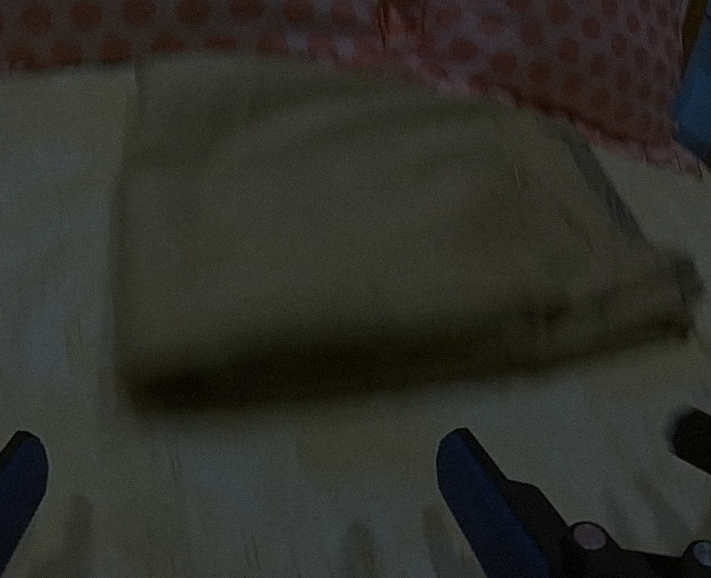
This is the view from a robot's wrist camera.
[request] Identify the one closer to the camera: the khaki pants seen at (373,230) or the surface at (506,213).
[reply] khaki pants seen at (373,230)
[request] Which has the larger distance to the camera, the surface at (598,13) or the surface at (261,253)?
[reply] surface at (598,13)
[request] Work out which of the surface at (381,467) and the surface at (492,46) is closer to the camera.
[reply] surface at (381,467)
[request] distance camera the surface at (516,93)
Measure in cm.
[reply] 46.7
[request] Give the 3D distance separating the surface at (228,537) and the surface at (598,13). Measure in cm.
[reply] 56.8
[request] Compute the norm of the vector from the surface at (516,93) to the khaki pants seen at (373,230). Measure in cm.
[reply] 37.1
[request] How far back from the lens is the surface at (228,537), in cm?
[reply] 12.1
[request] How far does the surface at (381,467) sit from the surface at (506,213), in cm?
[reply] 15.1
